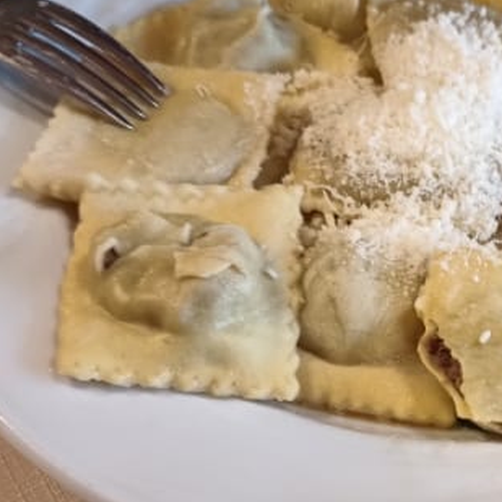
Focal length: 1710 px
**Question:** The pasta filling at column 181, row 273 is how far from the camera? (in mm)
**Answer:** Looks like 444 mm.

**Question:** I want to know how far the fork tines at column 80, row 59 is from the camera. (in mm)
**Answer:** Around 482 mm.

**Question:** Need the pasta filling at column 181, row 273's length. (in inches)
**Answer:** 2.0 in end to end.

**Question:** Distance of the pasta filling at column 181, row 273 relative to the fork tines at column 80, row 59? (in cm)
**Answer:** About 8.0 cm apart.

